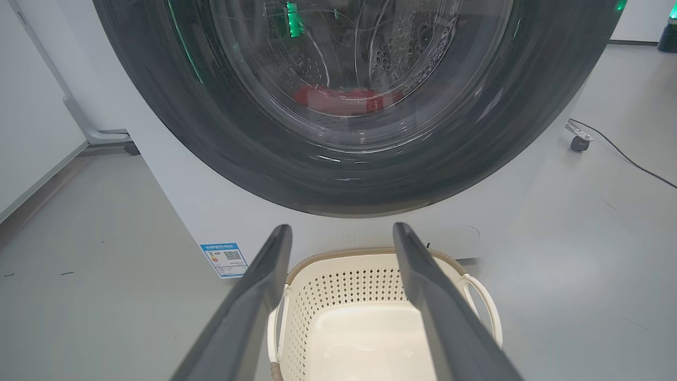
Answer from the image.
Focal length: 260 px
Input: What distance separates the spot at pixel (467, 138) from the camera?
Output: 11.4 inches
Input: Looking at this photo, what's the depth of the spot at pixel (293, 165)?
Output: 11.8 inches
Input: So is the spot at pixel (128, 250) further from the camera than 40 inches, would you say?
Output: nope
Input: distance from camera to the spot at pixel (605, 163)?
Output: 31.5 inches
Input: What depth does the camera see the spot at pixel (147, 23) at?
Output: 8.1 inches
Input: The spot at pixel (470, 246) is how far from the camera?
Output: 19.3 inches
